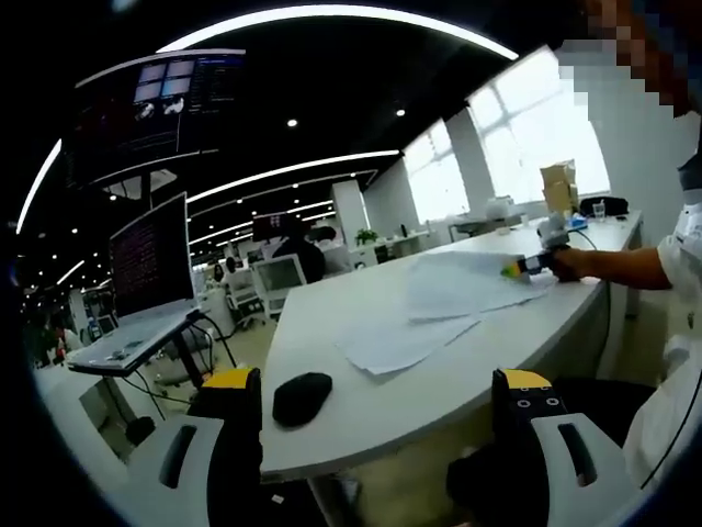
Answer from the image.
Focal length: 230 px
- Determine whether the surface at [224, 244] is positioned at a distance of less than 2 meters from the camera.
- no
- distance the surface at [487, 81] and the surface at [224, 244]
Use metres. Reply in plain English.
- 6.32 meters
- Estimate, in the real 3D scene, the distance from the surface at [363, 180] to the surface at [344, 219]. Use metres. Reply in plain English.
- roughly 1.39 meters
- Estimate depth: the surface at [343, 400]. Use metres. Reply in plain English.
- I'd say 0.25 meters.
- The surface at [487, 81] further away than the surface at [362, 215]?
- no
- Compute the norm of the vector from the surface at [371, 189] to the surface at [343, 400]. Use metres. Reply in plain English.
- approx 6.82 meters
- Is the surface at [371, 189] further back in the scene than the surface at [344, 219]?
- yes
